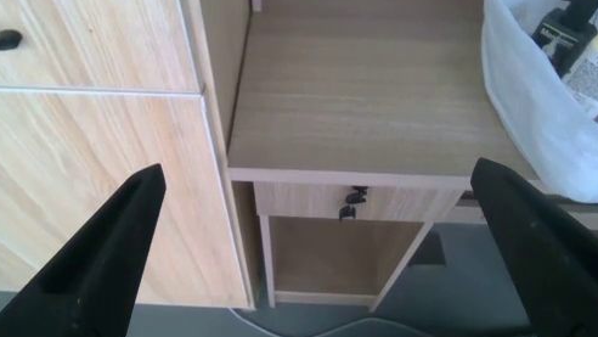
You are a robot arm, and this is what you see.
nearer to lens (the point at [225, 307] / the point at [597, 113]): point at [597, 113]
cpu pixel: Not in this picture
depth order the point at [336, 34] vs the point at [193, 56] - farther: point at [336, 34]
bag position in the image: [548, 124]
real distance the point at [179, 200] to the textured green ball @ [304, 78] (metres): Not visible
